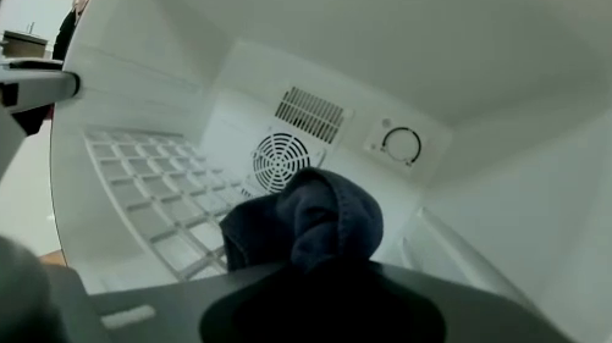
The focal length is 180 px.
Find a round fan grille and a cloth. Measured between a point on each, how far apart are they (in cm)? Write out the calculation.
Round fan grille: at (281, 158), depth: about 23.3 cm
Cloth: at (314, 216), depth: about 10.0 cm
Gap across the image: about 6.5 cm
Depth gap = 23.3 - 10.0 = 13.3 cm
Straight-line distance = sqrt(gap across the image^2 + depth gap^2) = sqrt(6.5^2 + 13.3^2) = 14.8 cm
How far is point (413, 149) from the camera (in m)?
0.205
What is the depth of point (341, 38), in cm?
15.0
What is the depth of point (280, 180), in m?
0.235
